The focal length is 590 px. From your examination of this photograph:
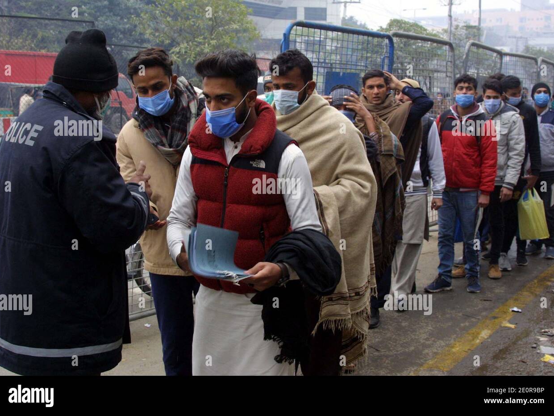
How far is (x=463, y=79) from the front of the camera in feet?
18.9

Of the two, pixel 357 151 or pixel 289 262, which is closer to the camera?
pixel 289 262

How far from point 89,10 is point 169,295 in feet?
84.5

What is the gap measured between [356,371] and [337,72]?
115 inches

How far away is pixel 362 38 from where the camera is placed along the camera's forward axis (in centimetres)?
584

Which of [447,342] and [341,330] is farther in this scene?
[447,342]

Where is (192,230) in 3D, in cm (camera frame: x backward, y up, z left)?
(-226, -9, 33)

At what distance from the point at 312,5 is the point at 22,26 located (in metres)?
60.5

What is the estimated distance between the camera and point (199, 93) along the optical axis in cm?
357

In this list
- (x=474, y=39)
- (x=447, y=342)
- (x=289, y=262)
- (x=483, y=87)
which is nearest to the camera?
(x=289, y=262)

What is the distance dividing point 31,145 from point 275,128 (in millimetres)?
937

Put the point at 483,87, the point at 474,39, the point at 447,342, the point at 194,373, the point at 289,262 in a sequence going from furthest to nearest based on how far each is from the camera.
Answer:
the point at 474,39
the point at 483,87
the point at 447,342
the point at 194,373
the point at 289,262

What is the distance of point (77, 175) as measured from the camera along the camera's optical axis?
7.05 ft

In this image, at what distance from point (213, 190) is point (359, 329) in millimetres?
1170

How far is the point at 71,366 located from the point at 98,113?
102cm

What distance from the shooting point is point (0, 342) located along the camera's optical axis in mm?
2307

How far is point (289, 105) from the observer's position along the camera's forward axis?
318cm

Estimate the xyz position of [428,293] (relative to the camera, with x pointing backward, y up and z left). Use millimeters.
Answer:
(-5845, -847, -1508)

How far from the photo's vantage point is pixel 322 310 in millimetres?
2824

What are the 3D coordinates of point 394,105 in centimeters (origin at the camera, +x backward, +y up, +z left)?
(-492, 85, -98)

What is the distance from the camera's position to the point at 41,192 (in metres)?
2.16

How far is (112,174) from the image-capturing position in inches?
88.0

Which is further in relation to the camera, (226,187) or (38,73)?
(38,73)
